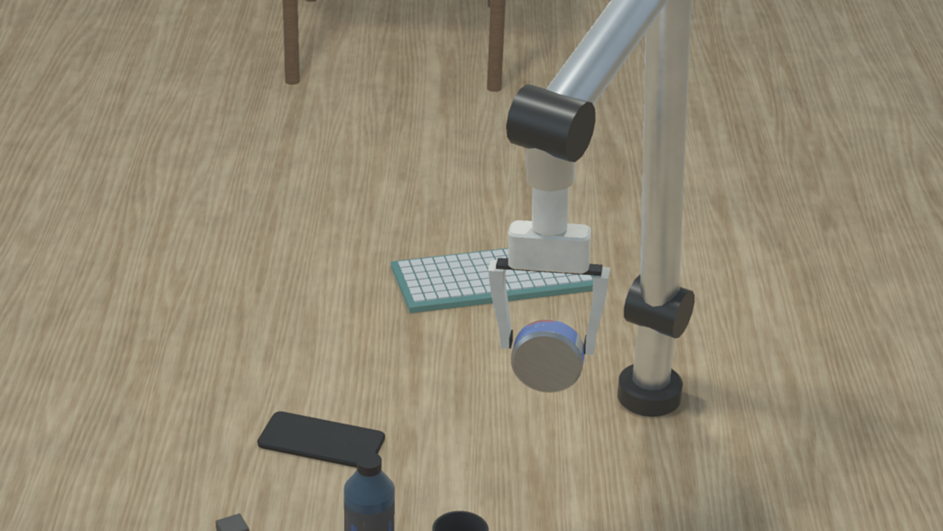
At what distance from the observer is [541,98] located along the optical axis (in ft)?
5.921

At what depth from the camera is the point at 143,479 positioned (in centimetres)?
218.0

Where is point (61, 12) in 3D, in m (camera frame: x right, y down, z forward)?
(-0.826, -0.508, 3.376)

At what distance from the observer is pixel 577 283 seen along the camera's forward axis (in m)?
2.577

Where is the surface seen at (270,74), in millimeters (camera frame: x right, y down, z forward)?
(-380, -361, 3174)

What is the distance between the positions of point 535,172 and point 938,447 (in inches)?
31.82

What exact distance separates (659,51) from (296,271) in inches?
33.07

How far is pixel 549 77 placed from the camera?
3.205m

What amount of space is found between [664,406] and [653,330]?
0.120 m

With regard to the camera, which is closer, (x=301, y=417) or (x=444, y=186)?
(x=301, y=417)

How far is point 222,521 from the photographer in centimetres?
206.9

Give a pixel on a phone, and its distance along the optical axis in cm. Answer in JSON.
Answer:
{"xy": [319, 439], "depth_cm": 224.8}

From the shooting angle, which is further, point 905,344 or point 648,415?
point 905,344

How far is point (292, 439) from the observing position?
2246 millimetres

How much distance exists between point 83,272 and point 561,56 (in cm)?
112.5

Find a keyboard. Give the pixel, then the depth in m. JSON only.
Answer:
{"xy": [471, 281], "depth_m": 2.568}

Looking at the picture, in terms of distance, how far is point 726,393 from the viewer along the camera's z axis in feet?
7.798

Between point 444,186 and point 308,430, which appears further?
point 444,186

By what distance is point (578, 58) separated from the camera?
183.6cm
